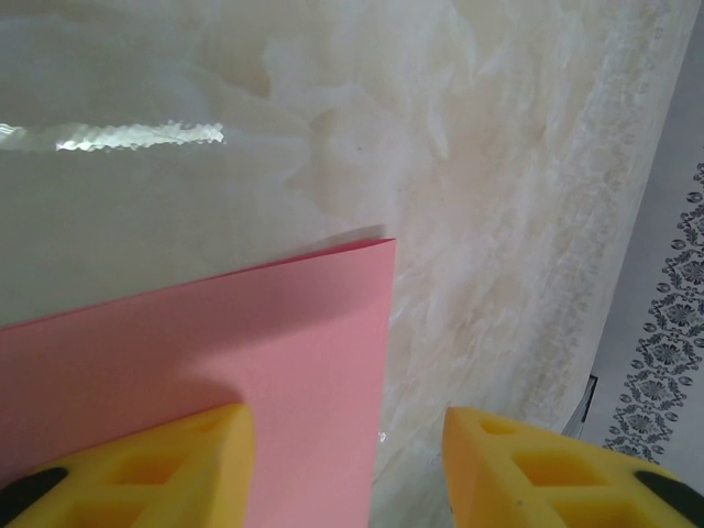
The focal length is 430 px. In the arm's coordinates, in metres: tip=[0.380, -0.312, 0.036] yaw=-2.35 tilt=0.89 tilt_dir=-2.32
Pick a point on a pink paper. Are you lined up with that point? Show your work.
Pink paper: pixel (284, 338)
Spot straight below the gripper: (287, 388)
Offset right in the picture ≈ 0.000 m
Offset up in the picture ≈ 0.014 m
Picture right, in the arm's axes = (cos(yaw), sin(yaw)) = (cos(-2.35), sin(-2.35)) = (-0.703, -0.711)
Picture up, in the arm's axes = (-sin(yaw), cos(yaw)) = (0.711, -0.703)
Move = offset right · picture right + offset up · picture up = 0.000 · (-0.703, -0.711) + 0.014 · (0.711, -0.703) = (0.010, -0.010) m
New position = tip + move = (0.380, -0.312) + (0.010, -0.010) = (0.390, -0.322) m
Distance to move = √(0.010² + (-0.010)²) = 0.014 m
Lined up (within 0.02 m)? 0.014 < 0.02, so yes
